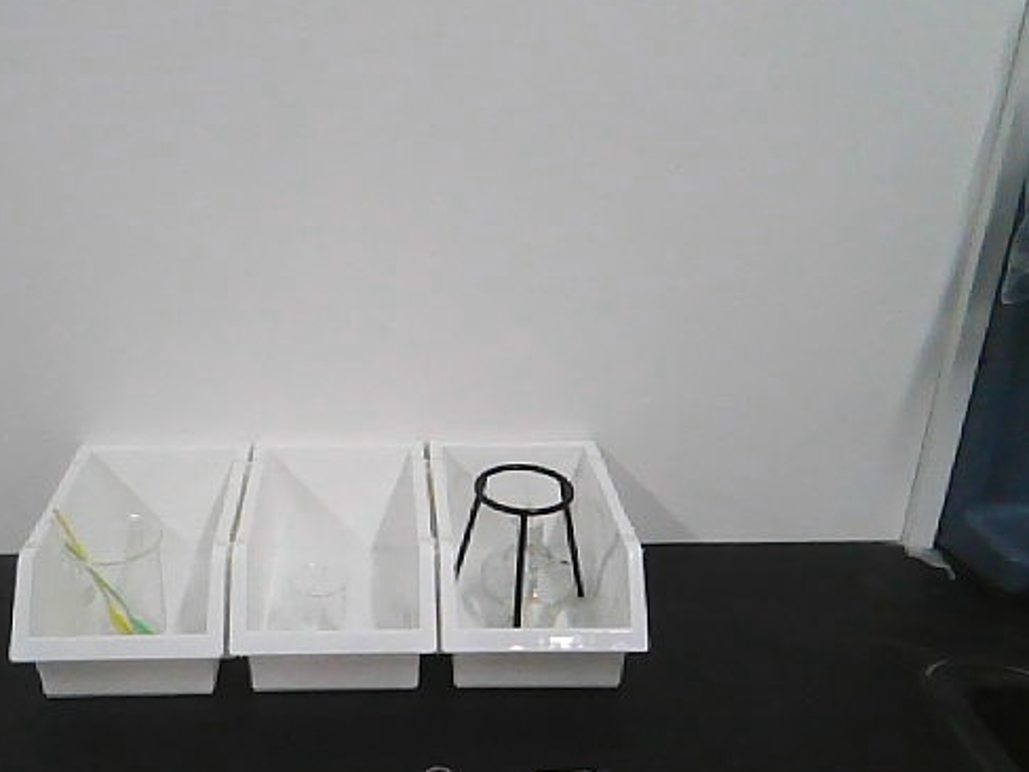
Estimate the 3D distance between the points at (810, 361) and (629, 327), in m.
0.175
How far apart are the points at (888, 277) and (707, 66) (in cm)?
25.3
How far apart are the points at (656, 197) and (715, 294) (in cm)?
10.3
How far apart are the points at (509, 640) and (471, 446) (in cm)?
23.2
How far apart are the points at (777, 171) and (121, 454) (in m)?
0.621
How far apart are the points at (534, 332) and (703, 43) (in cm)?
26.7
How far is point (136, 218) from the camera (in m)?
0.866
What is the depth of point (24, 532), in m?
0.988
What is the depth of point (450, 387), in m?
0.937
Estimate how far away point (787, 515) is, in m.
1.007
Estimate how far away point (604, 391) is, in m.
0.938
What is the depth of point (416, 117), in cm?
84.0
